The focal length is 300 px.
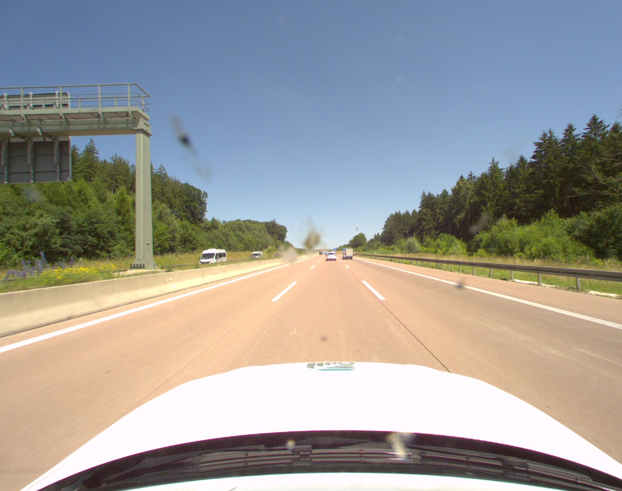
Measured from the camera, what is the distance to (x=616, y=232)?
3491cm

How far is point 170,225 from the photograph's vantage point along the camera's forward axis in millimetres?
66882

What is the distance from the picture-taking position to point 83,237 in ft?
145

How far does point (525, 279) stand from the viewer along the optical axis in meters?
14.6

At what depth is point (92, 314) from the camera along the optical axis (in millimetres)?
8073

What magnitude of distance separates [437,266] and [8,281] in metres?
25.1

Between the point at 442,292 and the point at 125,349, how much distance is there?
9.44 meters

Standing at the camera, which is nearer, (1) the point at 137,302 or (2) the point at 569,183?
(1) the point at 137,302

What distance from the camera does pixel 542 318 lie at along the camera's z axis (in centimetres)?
607

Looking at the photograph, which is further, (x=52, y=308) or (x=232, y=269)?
(x=232, y=269)

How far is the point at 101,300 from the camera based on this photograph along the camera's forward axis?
8.86 metres

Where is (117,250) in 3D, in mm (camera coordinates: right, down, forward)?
(-31367, 856, 50608)

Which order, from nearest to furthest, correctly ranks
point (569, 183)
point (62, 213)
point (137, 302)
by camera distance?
point (137, 302), point (62, 213), point (569, 183)

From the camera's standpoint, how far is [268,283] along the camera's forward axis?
14.9m

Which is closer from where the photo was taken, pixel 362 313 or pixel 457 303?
pixel 362 313

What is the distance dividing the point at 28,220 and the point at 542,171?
8232cm

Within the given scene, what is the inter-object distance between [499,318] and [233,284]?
11.8 metres

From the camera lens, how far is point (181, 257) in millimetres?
63858

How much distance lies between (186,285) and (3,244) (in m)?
35.4

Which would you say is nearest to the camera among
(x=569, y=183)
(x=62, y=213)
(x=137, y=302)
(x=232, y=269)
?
(x=137, y=302)

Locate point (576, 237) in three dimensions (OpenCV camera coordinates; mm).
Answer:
(33793, -955, 36024)

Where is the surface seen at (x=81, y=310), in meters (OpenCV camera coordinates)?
(-5.91, 1.65, 8.03)

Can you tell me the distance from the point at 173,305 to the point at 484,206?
82.8m
